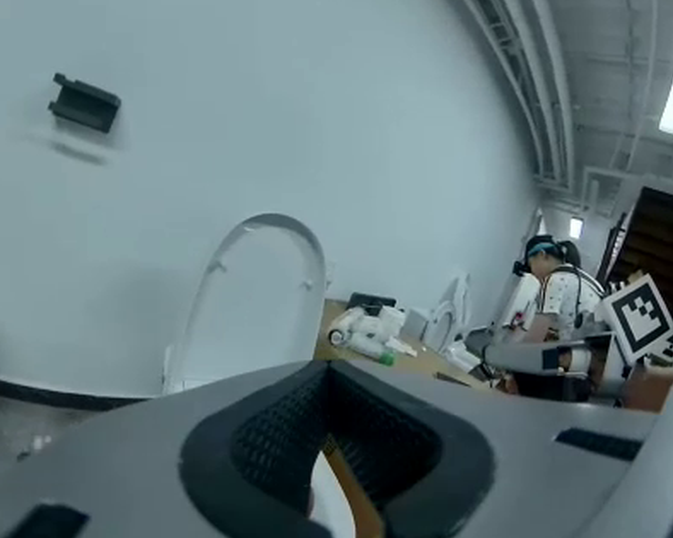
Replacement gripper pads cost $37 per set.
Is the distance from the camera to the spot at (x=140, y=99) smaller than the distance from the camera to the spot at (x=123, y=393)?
yes
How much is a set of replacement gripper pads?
A set of replacement gripper pads costs $37.
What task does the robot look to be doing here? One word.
Cleaning
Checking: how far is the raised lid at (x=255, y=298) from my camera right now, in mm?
around 663 millimetres
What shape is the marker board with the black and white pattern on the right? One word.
Square
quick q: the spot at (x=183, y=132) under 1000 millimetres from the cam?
yes
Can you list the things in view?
A dark gripper, a raised white toilet seat and lid, a dark wall bracket, a table with white bottles and other items, a person in a headset, a black and white marker board, and ceiling pipes.
